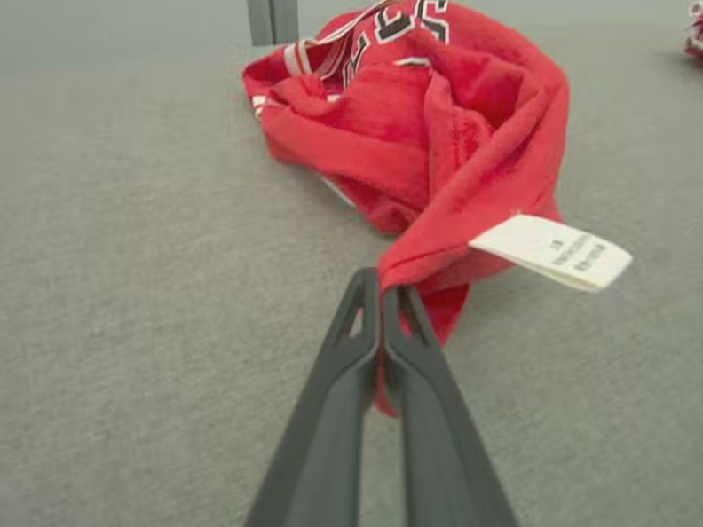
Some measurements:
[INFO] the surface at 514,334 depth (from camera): 7.8 inches.
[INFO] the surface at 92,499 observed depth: 5.9 inches.
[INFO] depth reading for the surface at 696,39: 16.0 inches.
